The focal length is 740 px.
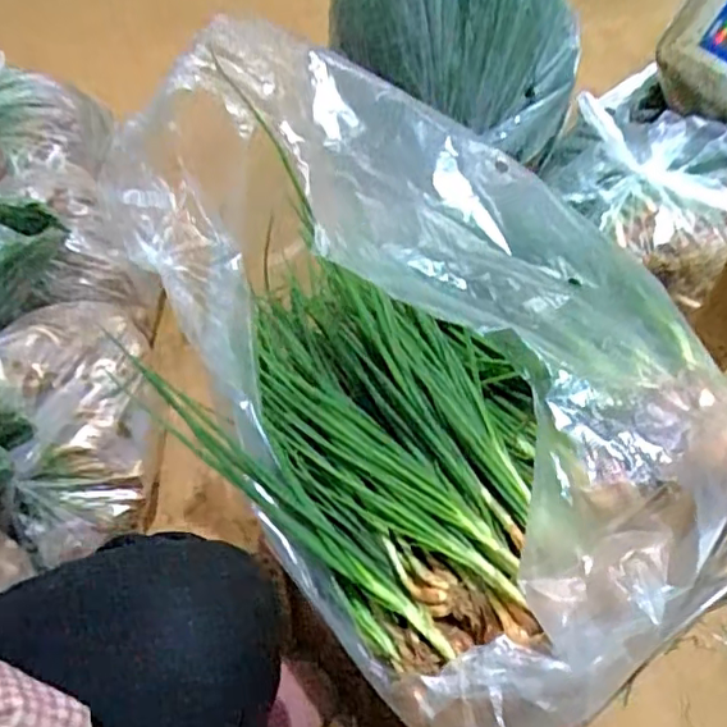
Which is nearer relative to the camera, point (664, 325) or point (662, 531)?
point (662, 531)

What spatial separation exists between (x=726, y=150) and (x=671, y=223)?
13.5 centimetres

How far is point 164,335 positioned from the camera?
1.074 metres

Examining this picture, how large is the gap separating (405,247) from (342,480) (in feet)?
0.501

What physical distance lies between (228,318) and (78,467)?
354mm

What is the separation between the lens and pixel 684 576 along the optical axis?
1.103ft

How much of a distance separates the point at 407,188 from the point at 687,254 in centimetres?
52.1

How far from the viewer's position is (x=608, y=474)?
33.3 centimetres

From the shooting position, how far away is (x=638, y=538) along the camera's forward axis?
33.1 cm

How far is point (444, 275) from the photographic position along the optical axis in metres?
0.445

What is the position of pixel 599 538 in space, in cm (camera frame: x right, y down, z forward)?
(11.2, 8.2, 33.5)

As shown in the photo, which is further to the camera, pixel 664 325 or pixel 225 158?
pixel 225 158

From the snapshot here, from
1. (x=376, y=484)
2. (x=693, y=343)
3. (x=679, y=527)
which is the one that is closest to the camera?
(x=679, y=527)

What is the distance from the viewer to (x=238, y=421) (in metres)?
0.536

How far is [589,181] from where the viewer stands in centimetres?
92.6

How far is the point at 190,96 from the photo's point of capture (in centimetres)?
49.0

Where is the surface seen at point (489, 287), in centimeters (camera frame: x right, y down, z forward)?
(7.4, -4.3, 43.9)

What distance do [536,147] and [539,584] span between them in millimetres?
822

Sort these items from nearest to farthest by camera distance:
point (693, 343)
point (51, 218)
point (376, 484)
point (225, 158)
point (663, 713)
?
1. point (693, 343)
2. point (376, 484)
3. point (225, 158)
4. point (663, 713)
5. point (51, 218)

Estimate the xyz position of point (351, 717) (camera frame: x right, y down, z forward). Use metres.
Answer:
(-0.012, 0.343, 0.683)

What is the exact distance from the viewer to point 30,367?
79.0 centimetres

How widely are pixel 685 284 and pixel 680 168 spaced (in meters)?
0.141

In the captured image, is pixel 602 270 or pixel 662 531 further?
pixel 602 270
